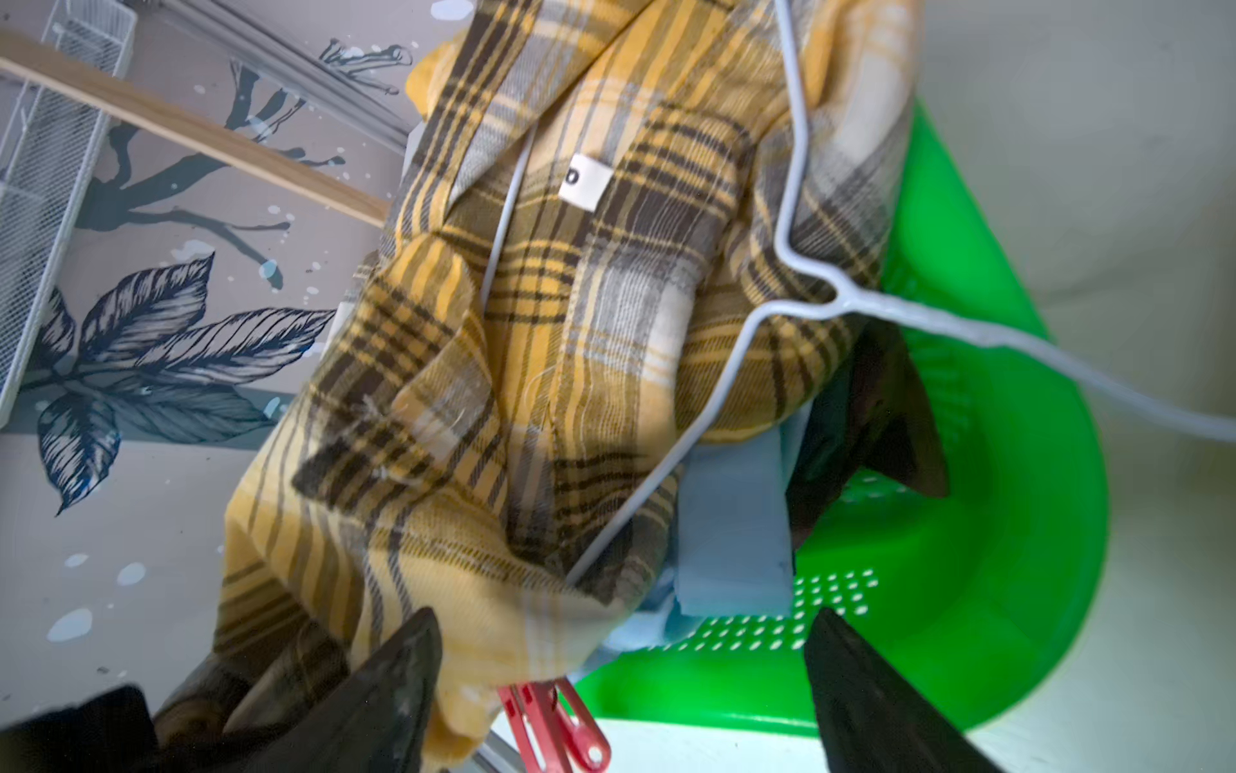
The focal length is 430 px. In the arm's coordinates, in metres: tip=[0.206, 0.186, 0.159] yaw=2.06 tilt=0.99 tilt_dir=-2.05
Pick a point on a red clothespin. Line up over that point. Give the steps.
Red clothespin: at (554, 723)
Going straight down, the gripper lands at: (742, 599)
Error right in the image: about -0.054 m
Error up in the image: about -0.037 m
Image right, in the arm's axes = (cos(yaw), sin(yaw)) = (cos(2.06), sin(2.06)) = (-0.470, 0.883)
Image up, in the arm's axes = (-sin(yaw), cos(yaw)) = (-0.883, -0.470)
Move = error right * image right + error up * image up = -0.054 * (-0.470, 0.883) + (-0.037) * (-0.883, -0.470) = (0.058, -0.030) m
Target = tip + move = (0.206, 0.186) + (0.058, -0.030) = (0.264, 0.156) m
Length of the move = sqrt(0.058^2 + (-0.030)^2) = 0.065 m
Already lined up (within 0.02 m)? 0.065 >= 0.02, so no
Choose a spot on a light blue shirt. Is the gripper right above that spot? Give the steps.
Light blue shirt: at (729, 521)
Going straight down, the gripper lands at: (742, 599)
Error right in the image: about -0.002 m
Error up in the image: about 0.022 m
Image right, in the arm's axes = (cos(yaw), sin(yaw)) = (cos(2.06), sin(2.06)) = (-0.470, 0.883)
Image up, in the arm's axes = (-sin(yaw), cos(yaw)) = (-0.883, -0.470)
Move = error right * image right + error up * image up = -0.002 * (-0.470, 0.883) + 0.022 * (-0.883, -0.470) = (-0.018, -0.012) m
Target = tip + move = (0.206, 0.186) + (-0.018, -0.012) = (0.188, 0.174) m
Length of the move = sqrt((-0.018)^2 + (-0.012)^2) = 0.022 m
Lined up (within 0.02 m)? 0.022 >= 0.02, so no
